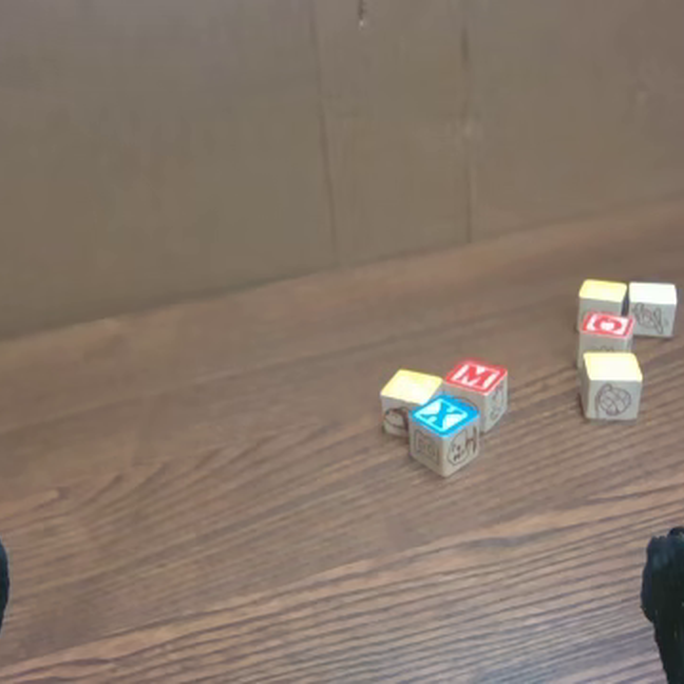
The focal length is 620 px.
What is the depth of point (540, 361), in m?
0.439
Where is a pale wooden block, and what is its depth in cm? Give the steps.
Location: (445, 420)
Edge pixels: (447, 396), (447, 475)
Size in pixels = 475 − 396 = 79 px
Physical size ≈ 4.6 cm
Depth = focal length × physical size / size in pixels = 620 × 4.6 / 79 = 36.1 cm
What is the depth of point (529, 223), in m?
0.669
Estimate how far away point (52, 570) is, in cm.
32.4
